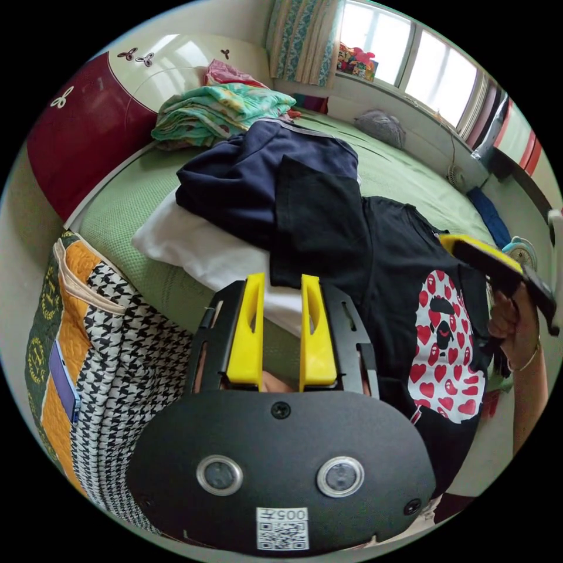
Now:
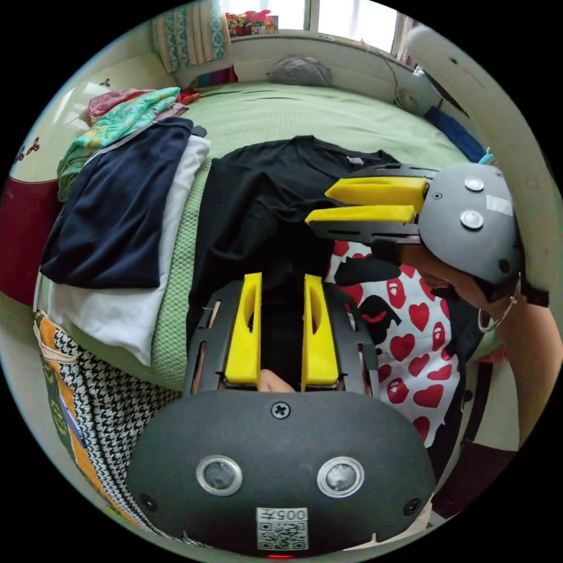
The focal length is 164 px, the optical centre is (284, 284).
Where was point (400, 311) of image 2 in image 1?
[453, 334]
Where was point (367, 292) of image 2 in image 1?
[442, 318]
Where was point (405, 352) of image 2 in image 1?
[453, 360]
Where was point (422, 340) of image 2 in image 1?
[460, 355]
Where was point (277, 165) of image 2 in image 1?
[400, 222]
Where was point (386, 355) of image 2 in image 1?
[446, 358]
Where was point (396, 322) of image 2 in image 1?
[451, 339]
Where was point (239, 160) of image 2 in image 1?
[380, 206]
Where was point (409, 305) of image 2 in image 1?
[456, 332]
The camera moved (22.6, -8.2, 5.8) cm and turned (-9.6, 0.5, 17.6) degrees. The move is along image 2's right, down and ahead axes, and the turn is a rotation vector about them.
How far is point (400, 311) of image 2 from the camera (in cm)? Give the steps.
In image 1: (453, 334)
Lens distortion: too large to triangulate
Depth by eye ≈ 18.0 cm
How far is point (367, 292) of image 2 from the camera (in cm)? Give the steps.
In image 1: (442, 318)
Lens distortion: too large to triangulate
Depth by eye ≈ 18.8 cm
